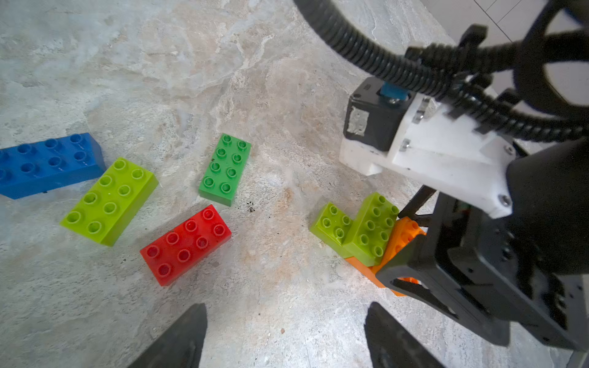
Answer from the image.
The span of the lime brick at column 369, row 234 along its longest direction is 6.4 cm.
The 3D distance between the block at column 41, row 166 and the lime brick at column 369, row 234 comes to 27.5 cm.
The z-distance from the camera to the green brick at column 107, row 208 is 16.0 cm.
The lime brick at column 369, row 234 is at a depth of 19.2 cm.
